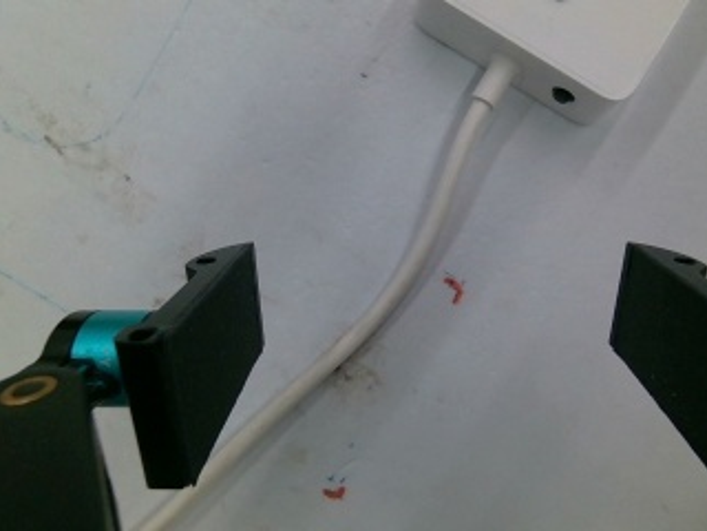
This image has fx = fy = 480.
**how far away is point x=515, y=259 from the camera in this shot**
7.4 in

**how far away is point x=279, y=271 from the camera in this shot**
7.8 in

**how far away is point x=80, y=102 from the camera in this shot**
8.1 in

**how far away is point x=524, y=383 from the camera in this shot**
7.5 in

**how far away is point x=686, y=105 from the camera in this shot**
7.1 in

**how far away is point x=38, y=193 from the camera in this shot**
8.2 in

